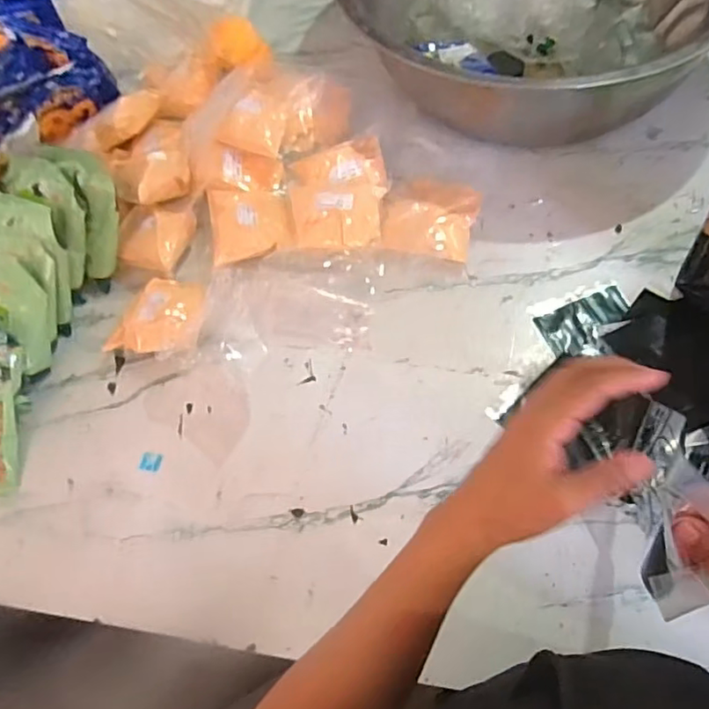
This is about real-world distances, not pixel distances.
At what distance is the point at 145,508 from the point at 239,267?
0.303m

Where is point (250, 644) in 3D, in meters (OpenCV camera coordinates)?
(-0.102, 0.293, 0.571)

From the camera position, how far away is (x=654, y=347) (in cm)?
67.9

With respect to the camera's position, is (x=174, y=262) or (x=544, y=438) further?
(x=174, y=262)

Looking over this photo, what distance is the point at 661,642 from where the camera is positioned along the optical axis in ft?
1.673

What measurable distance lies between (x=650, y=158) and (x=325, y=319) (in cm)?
53.7

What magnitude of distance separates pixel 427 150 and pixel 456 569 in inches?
27.19

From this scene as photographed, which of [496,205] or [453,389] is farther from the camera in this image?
[496,205]

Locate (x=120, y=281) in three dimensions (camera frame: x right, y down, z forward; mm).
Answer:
(-302, -85, 862)

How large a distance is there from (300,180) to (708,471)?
65.6 cm

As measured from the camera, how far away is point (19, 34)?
98.7 cm

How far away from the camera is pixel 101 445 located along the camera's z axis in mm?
721

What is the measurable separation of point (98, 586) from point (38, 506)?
0.405 ft

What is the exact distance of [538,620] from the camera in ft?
1.786

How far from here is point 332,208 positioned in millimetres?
781

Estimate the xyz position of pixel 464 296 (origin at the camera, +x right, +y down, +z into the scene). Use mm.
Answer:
(149, -70, 769)

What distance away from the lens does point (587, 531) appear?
58.0cm

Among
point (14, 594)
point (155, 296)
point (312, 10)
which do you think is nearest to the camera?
point (14, 594)

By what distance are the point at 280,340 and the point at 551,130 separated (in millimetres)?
494

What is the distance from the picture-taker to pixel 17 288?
75.1 centimetres

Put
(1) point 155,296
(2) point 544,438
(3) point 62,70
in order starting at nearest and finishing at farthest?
(2) point 544,438 < (1) point 155,296 < (3) point 62,70

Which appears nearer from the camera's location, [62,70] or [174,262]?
[174,262]

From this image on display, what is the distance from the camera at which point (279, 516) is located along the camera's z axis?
645 millimetres
